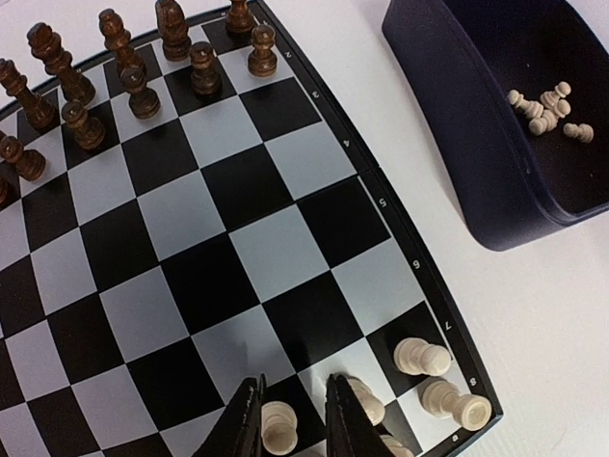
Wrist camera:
Which is farther out, point (56, 225) or point (209, 13)? Reply in plain English.
I'd go with point (209, 13).
What's the distance from my viewpoint to point (475, 440)? Reply in plain English.
121mm or so.
Tell me the distance from the viewpoint to point (223, 140). Reply in plain English.
Somewhere near 144mm.
Taking point (16, 147) as the reference, how far behind it is point (430, 201) in depth? Reply in plain English.
57mm behind.
